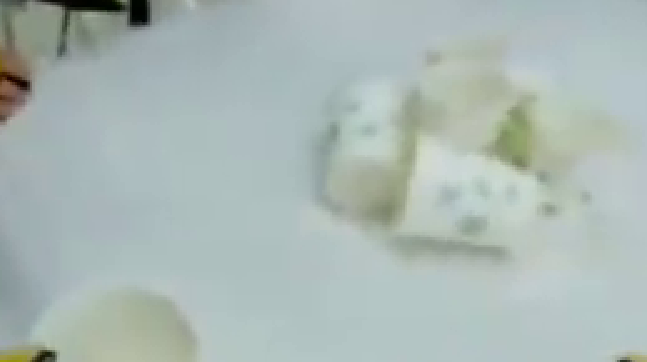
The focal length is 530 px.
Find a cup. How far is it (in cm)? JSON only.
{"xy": [470, 200], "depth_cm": 31.1}
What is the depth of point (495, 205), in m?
0.312
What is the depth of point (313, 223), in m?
0.365
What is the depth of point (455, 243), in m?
0.348
